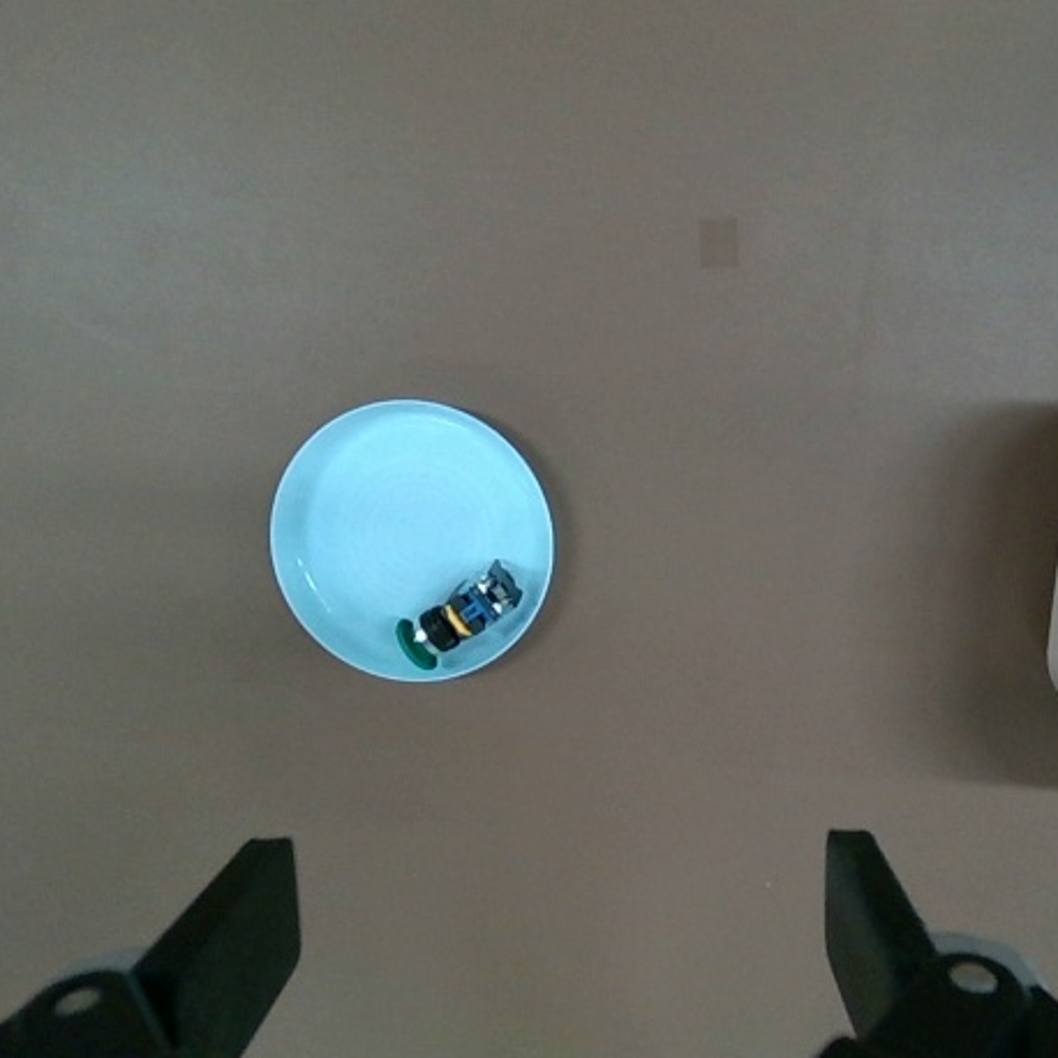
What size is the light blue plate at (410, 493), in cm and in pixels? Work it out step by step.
Actual size ≈ 18.6 cm
Edges: (271, 540), (553, 540)
Size in the image = 553 - 271 = 282 px
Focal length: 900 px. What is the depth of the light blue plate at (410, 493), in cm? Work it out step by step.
Distance = focal length × actual size / size in the image = 900 × 18.6 / 282 = 59.4 cm
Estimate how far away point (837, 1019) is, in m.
0.642
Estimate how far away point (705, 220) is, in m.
0.560
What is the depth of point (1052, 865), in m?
0.616
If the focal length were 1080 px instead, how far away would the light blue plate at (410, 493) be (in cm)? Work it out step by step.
Distance = focal length × actual size / size in the image = 1080 × 18.6 / 282 = 71.2 cm
